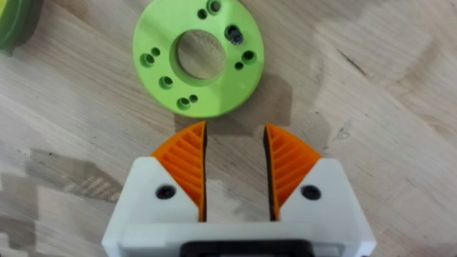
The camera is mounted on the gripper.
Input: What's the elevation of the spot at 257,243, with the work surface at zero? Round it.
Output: 14 cm
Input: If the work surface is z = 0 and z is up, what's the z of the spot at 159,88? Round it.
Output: 2 cm
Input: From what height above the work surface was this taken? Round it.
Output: 20 cm
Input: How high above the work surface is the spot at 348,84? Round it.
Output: 0 cm
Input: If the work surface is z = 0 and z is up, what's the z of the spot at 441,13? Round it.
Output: 0 cm
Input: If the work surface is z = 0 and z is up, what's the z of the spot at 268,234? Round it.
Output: 13 cm
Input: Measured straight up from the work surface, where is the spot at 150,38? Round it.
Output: 2 cm
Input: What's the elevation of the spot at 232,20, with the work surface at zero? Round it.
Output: 2 cm
